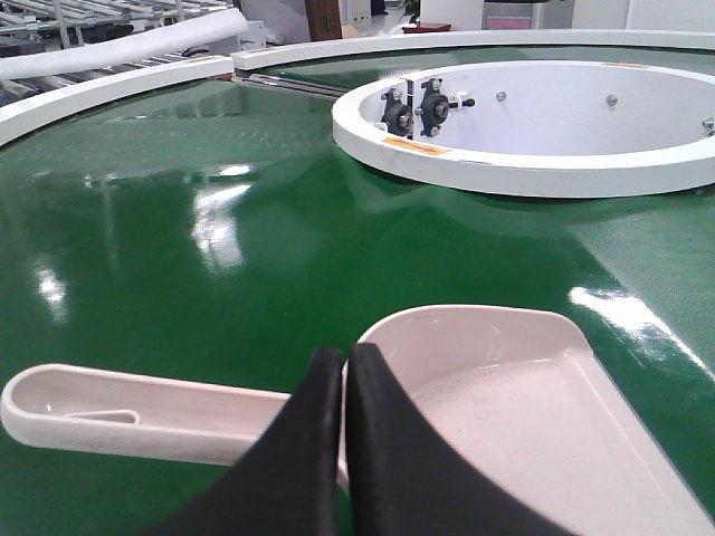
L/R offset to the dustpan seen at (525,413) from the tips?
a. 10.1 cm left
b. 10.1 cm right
b.
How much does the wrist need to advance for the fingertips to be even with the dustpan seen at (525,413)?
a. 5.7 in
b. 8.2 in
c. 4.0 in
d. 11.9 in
a.
